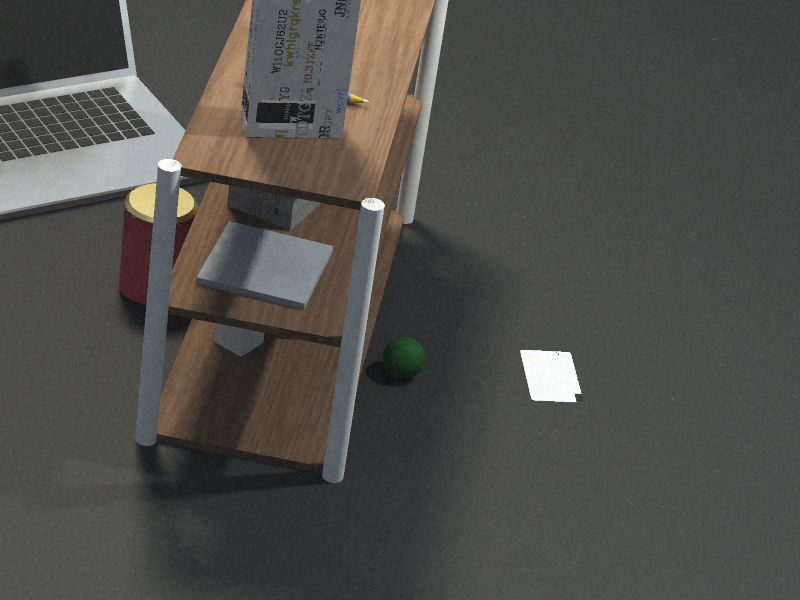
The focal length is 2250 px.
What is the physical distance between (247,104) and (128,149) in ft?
1.83

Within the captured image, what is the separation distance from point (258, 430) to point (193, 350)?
0.453 feet

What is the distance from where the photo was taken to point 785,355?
2.40m

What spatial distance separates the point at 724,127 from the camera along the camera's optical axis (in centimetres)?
279.1

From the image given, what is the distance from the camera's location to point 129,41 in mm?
2673

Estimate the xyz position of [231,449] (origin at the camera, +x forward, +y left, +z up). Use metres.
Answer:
(2.129, 0.160, -0.142)

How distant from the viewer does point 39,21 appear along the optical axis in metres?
2.61

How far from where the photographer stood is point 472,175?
261.6 cm

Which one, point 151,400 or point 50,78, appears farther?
point 50,78

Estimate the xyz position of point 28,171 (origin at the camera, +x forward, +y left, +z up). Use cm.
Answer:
(247.5, 40.9, 14.2)

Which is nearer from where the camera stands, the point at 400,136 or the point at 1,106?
the point at 400,136

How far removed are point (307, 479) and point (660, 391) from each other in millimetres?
411

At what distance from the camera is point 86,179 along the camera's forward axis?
2477mm

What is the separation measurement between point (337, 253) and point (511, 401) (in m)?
0.25

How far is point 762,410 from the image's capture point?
230.8cm

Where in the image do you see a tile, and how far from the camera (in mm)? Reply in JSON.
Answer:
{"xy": [265, 265], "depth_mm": 2110}

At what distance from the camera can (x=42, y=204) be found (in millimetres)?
2426

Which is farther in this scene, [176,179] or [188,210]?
[188,210]
